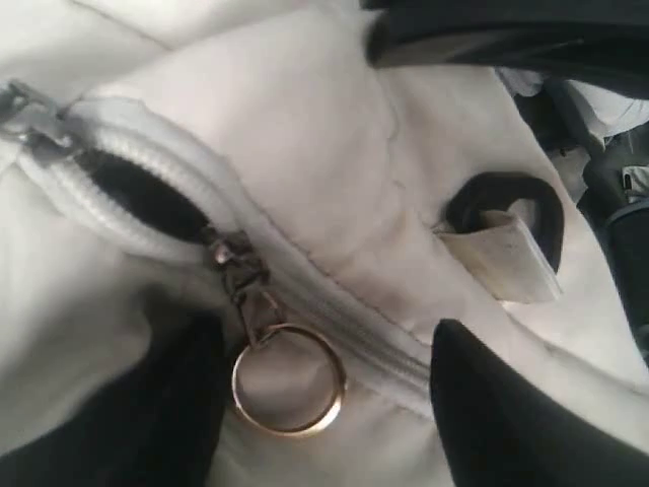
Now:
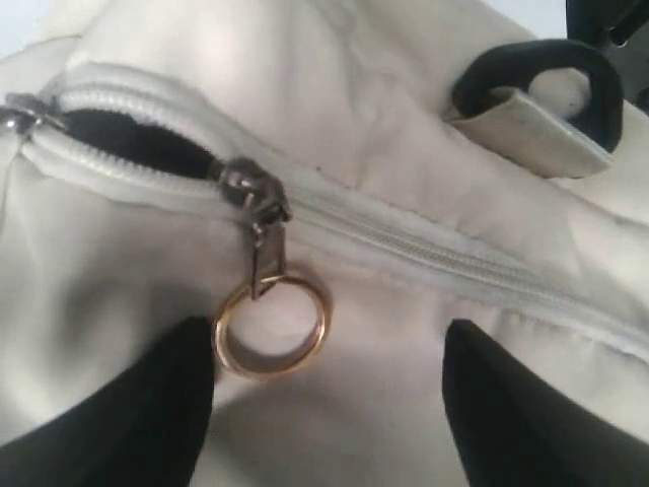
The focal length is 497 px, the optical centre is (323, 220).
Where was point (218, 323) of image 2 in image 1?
moved
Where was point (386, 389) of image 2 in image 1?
out of view
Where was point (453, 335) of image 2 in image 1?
on the gripper
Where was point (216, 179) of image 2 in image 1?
moved
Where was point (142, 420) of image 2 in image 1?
on the gripper
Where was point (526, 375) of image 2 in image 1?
on the gripper
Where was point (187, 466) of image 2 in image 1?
on the gripper
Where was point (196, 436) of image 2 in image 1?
on the gripper
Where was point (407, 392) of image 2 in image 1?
out of view
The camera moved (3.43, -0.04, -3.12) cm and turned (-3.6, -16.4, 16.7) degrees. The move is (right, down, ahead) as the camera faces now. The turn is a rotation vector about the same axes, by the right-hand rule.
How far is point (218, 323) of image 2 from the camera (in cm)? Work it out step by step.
Same point in image 1: it moved, so can't triangulate
Estimated depth ≈ 11.2 cm
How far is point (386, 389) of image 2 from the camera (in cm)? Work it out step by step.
Same point in image 1: out of view, so can't triangulate
Estimated depth ≈ 13.2 cm
